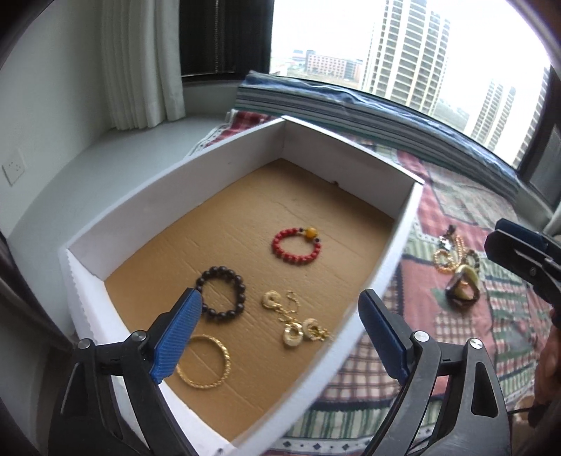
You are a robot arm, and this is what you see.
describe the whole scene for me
A white-walled box with a brown base sits on a plaid cloth by a window, with several bracelets and a small pale trinket inside it. More jewelry lies on the cloth to the right, and tall buildings are visible outside. Black gripper parts show at the bottom and right edges.

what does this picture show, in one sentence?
A wrist-camera view of an open box holding bracelets, set on a plaid cloth next to a window, with black gripper parts at the edges.

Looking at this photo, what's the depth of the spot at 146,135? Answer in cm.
59

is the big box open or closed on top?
open on top

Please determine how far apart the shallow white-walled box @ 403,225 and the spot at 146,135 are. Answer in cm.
78

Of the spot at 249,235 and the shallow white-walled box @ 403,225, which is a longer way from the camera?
spot at 249,235

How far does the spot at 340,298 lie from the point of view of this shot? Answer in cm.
27

